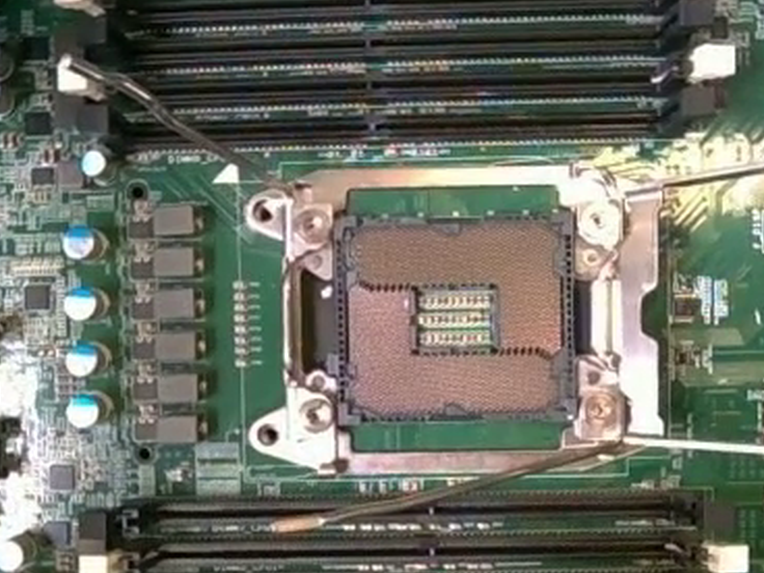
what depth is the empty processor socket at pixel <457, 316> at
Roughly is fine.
20 cm.
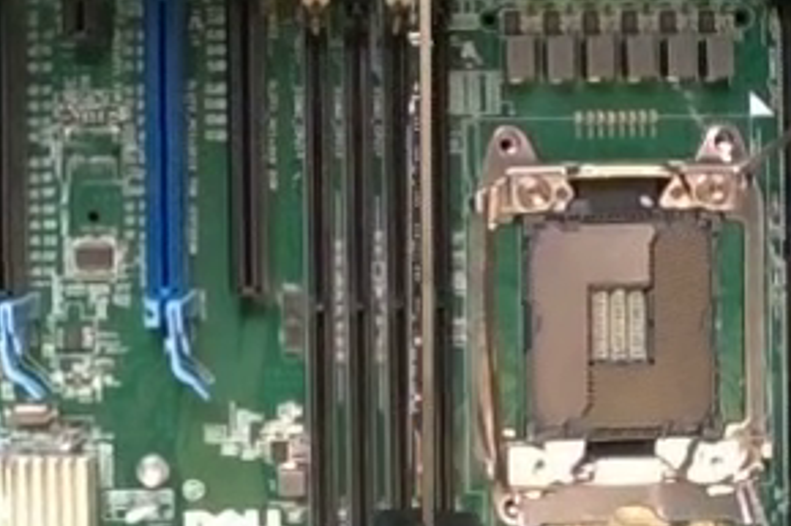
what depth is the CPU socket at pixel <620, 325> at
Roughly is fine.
28 cm.
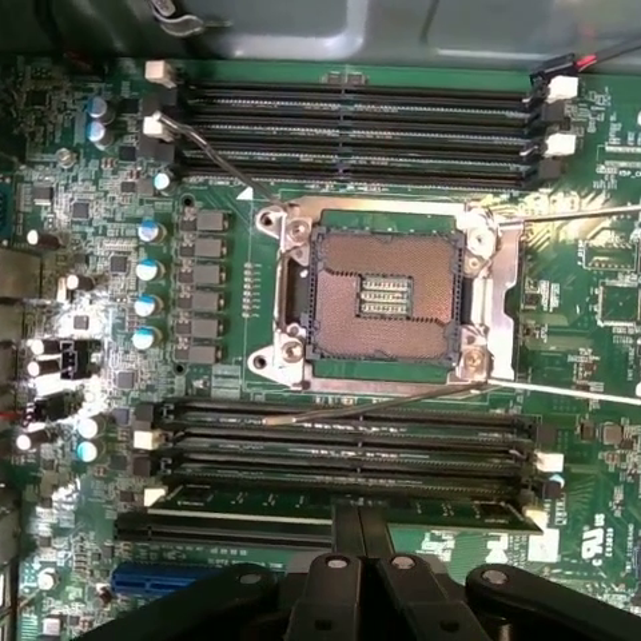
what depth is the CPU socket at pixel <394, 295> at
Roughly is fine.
21 cm.
